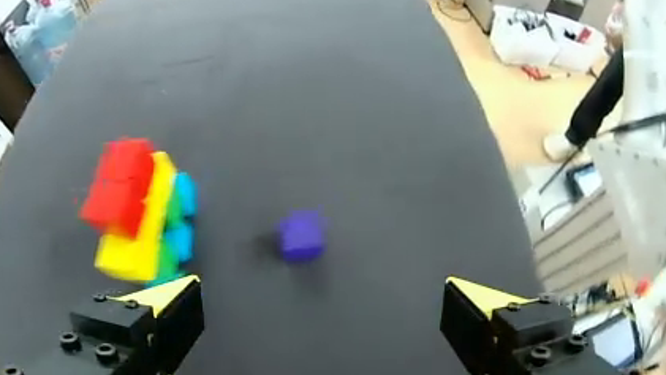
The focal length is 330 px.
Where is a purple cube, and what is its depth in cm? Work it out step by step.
Location: (302, 225)
Edges: (280, 236), (321, 236)
Span in the image = 321 - 280 = 41 px
Physical span ≈ 3.3 cm
Depth = focal length × physical span / span in the image = 330 × 3.3 / 41 = 26.6 cm
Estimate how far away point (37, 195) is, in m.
0.30
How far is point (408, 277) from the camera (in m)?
0.27
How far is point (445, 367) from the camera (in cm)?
22.5
